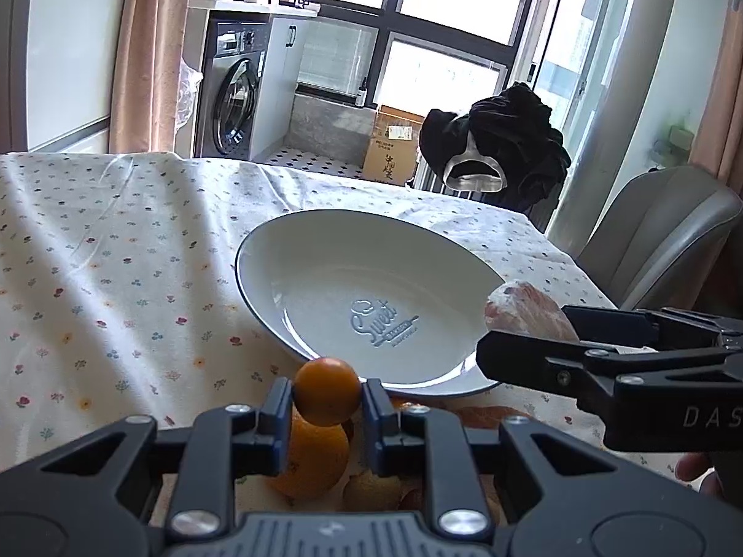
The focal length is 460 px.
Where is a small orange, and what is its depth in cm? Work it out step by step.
Pixel: (327, 390)
Endpoints: (325, 358), (330, 426)
Span in the image = sqrt((330 - 325)^2 + (426 - 358)^2) = 68 px
True span: about 2.3 cm
Depth = focal length * true span / span in the image = 460 * 2.3 / 68 = 15.6 cm
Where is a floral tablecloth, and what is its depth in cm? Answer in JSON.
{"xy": [28, 289], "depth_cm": 26.7}
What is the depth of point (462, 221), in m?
0.53
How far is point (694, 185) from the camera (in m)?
0.90
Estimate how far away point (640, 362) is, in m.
0.12
